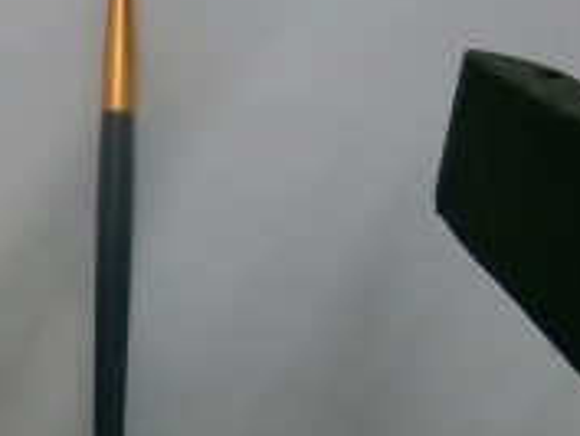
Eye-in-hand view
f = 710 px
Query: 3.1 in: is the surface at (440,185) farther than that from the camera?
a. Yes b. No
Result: a
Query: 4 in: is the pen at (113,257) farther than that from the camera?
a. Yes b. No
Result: a
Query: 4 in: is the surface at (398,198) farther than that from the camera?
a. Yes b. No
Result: a
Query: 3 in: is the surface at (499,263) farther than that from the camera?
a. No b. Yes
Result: b
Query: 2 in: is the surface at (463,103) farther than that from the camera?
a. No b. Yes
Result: b
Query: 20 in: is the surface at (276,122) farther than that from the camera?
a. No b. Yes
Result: a
